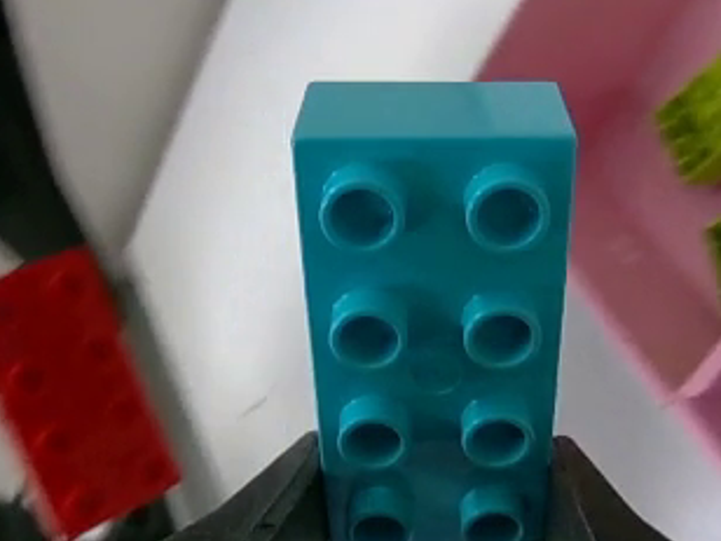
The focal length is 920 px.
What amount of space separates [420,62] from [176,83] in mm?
308

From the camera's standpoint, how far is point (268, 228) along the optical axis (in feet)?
1.96

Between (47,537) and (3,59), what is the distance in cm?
37.7

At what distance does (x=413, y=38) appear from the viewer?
0.50 m

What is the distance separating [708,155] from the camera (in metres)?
0.30

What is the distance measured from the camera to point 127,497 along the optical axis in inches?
8.75

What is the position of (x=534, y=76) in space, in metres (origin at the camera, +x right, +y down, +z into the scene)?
(0.064, -0.071, 0.337)

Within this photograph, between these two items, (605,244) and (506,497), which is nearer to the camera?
(506,497)

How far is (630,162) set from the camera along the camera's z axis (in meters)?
0.35

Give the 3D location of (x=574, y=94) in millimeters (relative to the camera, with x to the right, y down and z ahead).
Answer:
(82, -67, 349)

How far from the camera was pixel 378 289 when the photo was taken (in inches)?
4.50

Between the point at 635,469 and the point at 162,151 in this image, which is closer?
the point at 635,469

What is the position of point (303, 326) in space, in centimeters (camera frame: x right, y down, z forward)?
(-3.2, 3.3, 54.0)

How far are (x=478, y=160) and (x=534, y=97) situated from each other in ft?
0.05

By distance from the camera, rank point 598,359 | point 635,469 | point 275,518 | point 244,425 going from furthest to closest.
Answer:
point 244,425 > point 598,359 > point 635,469 > point 275,518

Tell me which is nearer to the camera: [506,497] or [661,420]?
[506,497]

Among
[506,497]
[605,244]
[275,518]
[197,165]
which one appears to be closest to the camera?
[275,518]

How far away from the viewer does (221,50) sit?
701 millimetres

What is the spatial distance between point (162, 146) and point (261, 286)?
228mm

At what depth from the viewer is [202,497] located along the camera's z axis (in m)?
0.61

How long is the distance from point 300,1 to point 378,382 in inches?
20.64

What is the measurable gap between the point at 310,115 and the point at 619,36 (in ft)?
0.84

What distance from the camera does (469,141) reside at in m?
0.10
